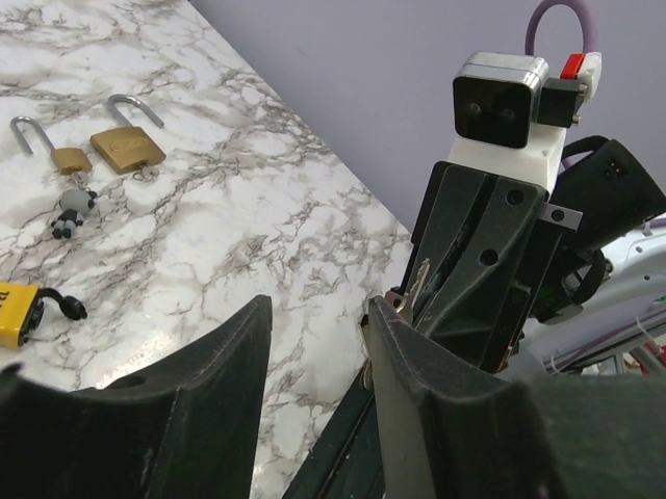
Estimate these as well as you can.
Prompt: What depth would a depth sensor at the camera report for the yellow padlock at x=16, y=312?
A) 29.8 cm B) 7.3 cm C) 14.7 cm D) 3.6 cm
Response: A

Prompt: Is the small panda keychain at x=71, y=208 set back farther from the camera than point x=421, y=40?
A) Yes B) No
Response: B

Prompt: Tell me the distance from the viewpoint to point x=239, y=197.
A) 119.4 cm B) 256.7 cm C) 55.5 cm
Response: C

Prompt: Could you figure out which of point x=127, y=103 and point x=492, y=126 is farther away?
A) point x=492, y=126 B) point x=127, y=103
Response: B

